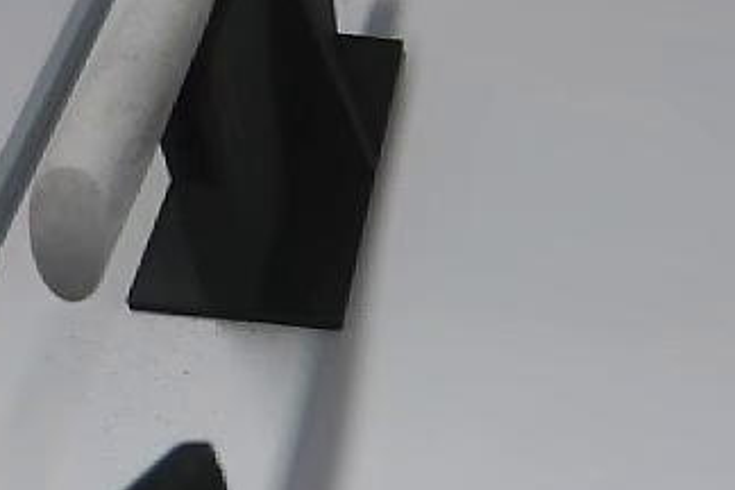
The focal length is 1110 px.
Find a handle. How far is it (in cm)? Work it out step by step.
Position in the image: (112, 128)
Edge pixels: (85, 81), (169, 116)
Size in the image = √((169 − 85)² + (116 − 81)²) = 91 px
Actual size ≈ 2.1 cm
Depth = focal length × actual size / size in the image = 1110 × 2.1 / 91 = 25.6 cm
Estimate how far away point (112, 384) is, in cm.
37.9
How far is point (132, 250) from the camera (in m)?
0.414
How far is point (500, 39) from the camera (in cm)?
49.2
